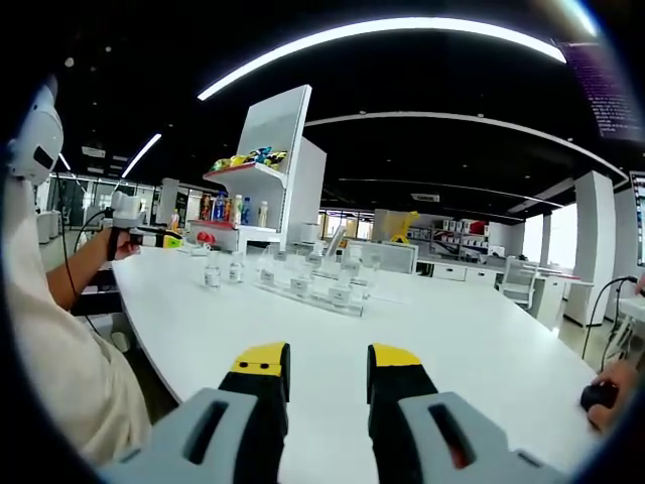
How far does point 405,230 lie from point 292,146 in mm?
1978

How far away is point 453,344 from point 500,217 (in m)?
6.115

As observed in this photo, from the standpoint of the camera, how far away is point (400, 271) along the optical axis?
1.276m

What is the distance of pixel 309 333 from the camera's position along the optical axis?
1.180ft

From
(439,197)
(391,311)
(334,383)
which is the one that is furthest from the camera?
(439,197)

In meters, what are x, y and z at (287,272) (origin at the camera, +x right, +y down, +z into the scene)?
(-0.119, 0.083, 0.575)

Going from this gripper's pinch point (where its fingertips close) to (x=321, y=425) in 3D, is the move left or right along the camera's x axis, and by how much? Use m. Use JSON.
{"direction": "left", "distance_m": 0.020}

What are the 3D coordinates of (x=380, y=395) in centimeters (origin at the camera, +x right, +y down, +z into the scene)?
(1.8, 5.6, 6.1)

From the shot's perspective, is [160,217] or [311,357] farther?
[160,217]

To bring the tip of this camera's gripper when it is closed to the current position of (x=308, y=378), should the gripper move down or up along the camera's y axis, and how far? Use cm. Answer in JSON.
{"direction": "down", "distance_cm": 11.6}

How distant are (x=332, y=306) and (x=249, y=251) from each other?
988mm

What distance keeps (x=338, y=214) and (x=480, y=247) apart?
3.969m

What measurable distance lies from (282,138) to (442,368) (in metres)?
1.594

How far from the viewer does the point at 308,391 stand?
0.202 m

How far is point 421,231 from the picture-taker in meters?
5.439

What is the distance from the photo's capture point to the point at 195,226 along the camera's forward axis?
1.305 m

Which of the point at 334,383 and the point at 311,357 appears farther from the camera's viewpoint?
the point at 311,357

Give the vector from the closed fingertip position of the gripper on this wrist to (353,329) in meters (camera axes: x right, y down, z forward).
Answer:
(0.033, 0.118, 0.273)

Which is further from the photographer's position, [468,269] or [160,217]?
[160,217]

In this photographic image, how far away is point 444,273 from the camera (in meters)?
2.218

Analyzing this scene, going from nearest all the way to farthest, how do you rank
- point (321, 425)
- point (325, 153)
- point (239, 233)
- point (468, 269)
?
point (321, 425), point (239, 233), point (468, 269), point (325, 153)

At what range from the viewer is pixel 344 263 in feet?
1.783

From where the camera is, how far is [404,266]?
1.266 metres

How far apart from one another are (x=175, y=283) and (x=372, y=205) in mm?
5545

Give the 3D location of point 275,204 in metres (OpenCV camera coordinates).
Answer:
(-0.374, -0.258, 1.390)

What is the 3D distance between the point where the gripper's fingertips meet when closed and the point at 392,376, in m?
0.057

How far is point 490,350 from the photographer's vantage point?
29.1cm
